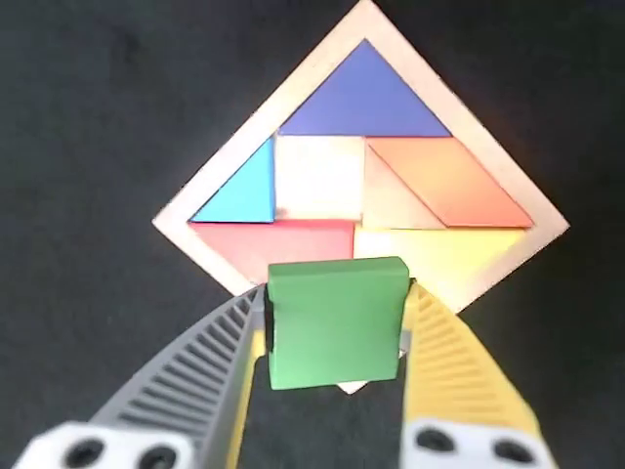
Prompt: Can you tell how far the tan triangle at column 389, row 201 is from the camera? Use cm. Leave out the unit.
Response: 17.9

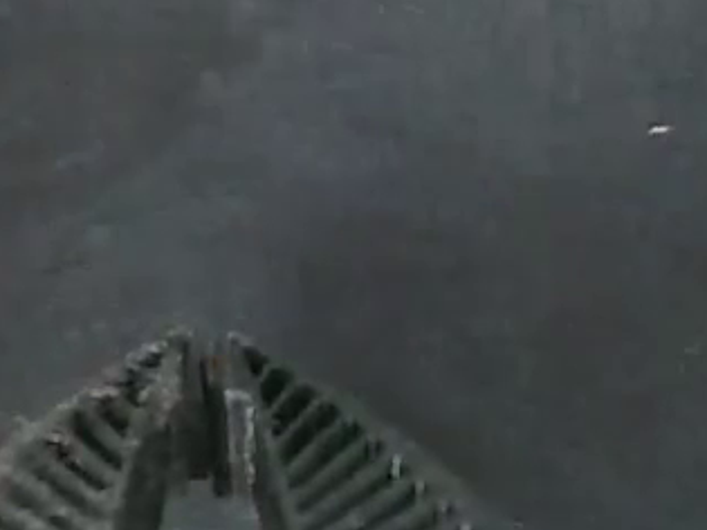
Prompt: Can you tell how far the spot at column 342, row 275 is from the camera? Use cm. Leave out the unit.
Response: 14.8

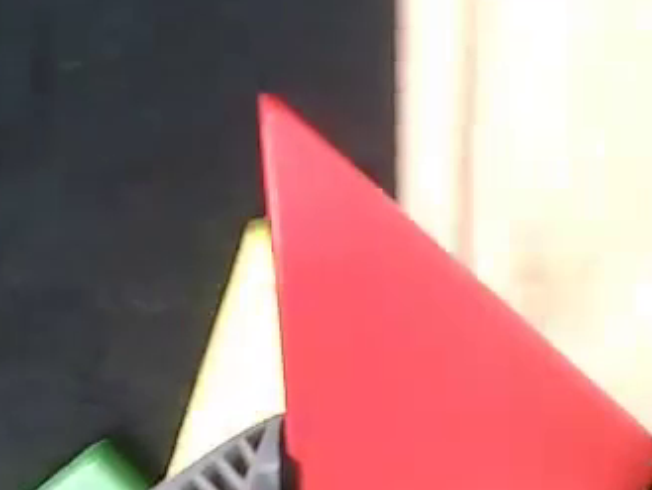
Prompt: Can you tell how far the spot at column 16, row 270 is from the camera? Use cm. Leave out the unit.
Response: 17.8

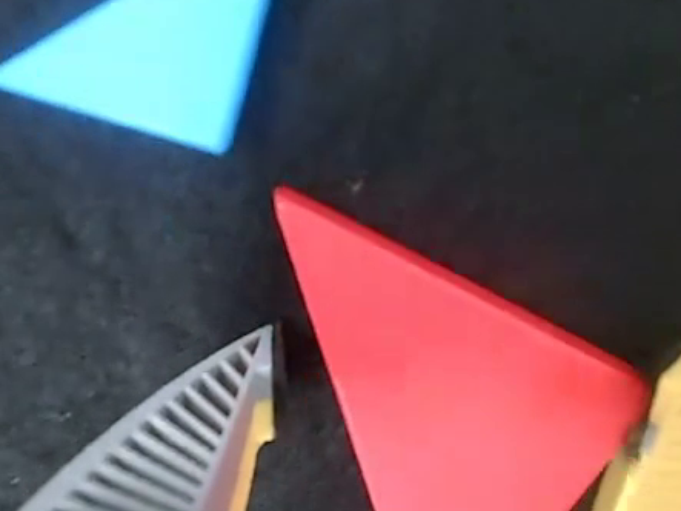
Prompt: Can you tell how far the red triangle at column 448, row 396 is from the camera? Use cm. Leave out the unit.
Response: 11.0

